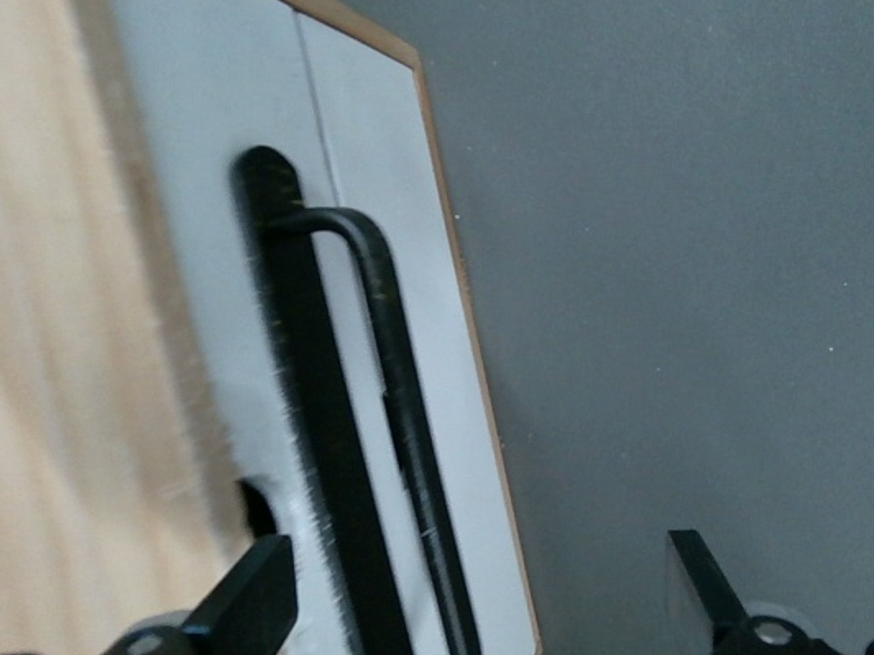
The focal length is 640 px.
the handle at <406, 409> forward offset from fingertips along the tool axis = 2.6 centimetres
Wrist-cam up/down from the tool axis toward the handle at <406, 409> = up
